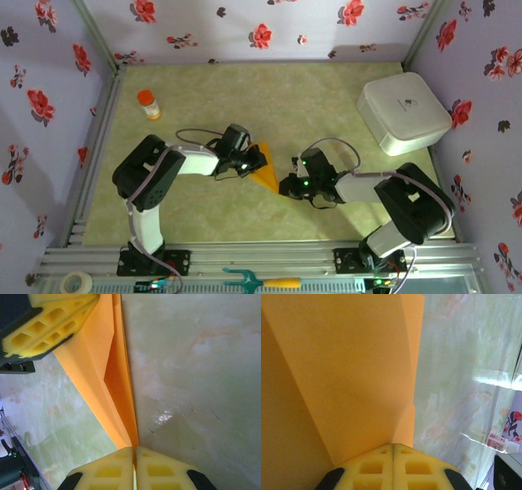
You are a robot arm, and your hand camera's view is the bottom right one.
Pixel (x=435, y=447) further away than the paper at (x=355, y=367)? (Y/N)
Y
Pixel (x=266, y=401) or pixel (x=433, y=386), which one's closer?
pixel (x=266, y=401)
What's the camera depth reading for pixel (x=289, y=310) (cm)? Round it. Write numbers in words.
four centimetres
Estimate the distance between the camera and pixel (x=515, y=415). Give it in cm. Round it. Write numbers in words.
fifty-three centimetres
From this vantage point, how far off is pixel (x=378, y=465) (cm)? Round it. Write numbers in words.
seven centimetres
